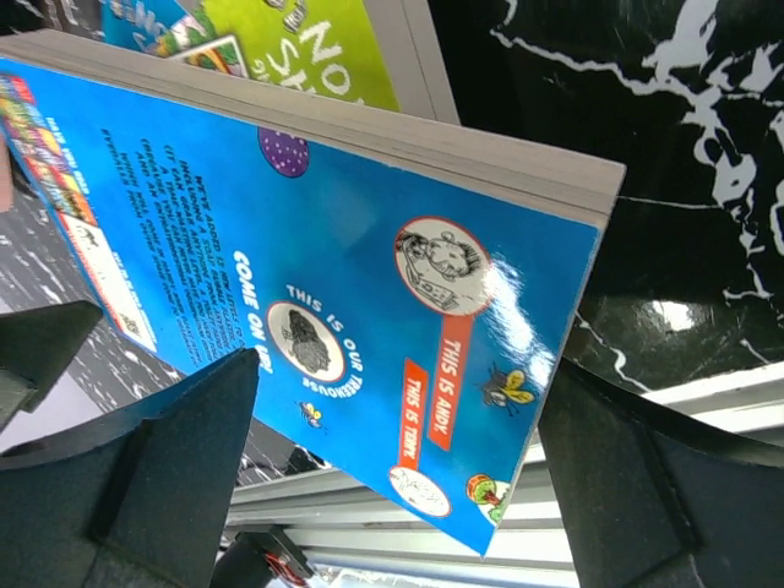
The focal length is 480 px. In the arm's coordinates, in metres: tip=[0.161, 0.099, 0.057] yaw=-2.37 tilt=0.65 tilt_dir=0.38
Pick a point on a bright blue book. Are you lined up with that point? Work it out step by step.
Bright blue book: pixel (404, 300)
Going straight down, the gripper lands at: (391, 361)
Offset right in the image ≈ 0.014 m
Offset up in the image ≈ 0.038 m
Image right, in the arm's axes = (cos(yaw), sin(yaw)) = (cos(-2.37), sin(-2.37)) = (-0.717, -0.697)
Image up, in the arm's axes = (-sin(yaw), cos(yaw)) = (0.697, -0.717)
Move = offset right × image right + offset up × image up = 0.014 × (-0.717, -0.697) + 0.038 × (0.697, -0.717) = (0.016, -0.037) m
Target = tip + move = (0.161, 0.099) + (0.016, -0.037) = (0.177, 0.062) m
Distance to move = √(0.016² + (-0.037)²) = 0.040 m
Lined up (within 0.02 m)? 0.040 ≥ 0.02, so no
